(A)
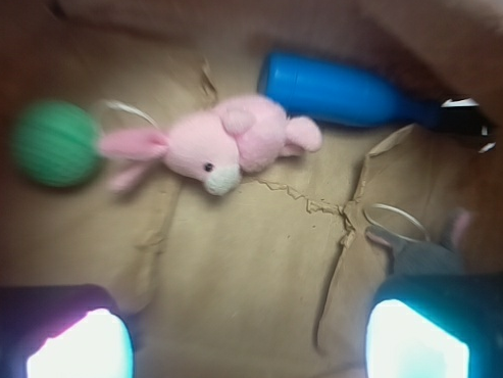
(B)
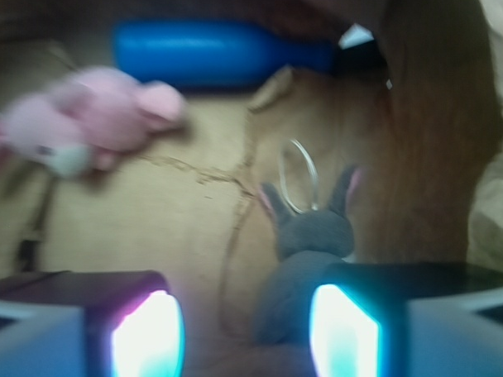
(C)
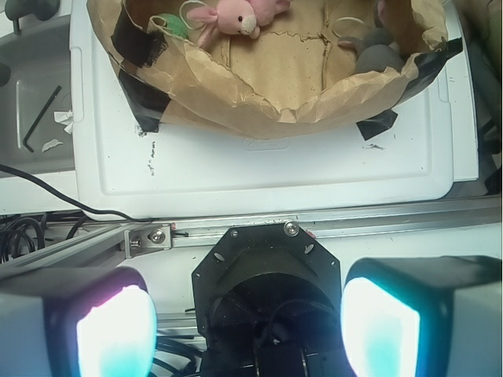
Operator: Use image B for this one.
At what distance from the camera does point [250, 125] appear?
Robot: The camera is separated from point [250, 125] by 0.18 meters.
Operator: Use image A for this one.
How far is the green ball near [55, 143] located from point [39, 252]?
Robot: The straight-line distance between the green ball near [55, 143] and point [39, 252] is 0.07 meters.
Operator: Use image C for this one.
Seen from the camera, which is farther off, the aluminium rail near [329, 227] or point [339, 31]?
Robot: Ranking the aluminium rail near [329, 227] and point [339, 31] by depth, the farther comes out as the aluminium rail near [329, 227].
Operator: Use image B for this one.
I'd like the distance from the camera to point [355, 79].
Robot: Point [355, 79] appears at a camera distance of 0.18 meters.
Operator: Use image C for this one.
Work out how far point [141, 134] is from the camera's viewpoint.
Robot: Relative to the camera, point [141, 134] sits at a depth of 0.35 meters.
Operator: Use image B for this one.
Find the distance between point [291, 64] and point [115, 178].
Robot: The distance from point [291, 64] to point [115, 178] is 0.13 meters.
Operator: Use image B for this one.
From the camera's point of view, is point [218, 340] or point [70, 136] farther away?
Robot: Between point [70, 136] and point [218, 340], the greater distance from the camera belongs to point [218, 340].
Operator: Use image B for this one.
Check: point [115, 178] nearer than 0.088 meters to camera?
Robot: No
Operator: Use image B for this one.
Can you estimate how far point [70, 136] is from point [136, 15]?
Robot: Measured point to point, point [136, 15] and point [70, 136] are 0.10 meters apart.
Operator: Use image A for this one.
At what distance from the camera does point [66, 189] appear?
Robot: Point [66, 189] appears at a camera distance of 0.20 meters.
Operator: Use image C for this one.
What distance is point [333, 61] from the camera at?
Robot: From where the picture was taken, point [333, 61] is about 0.28 meters away.
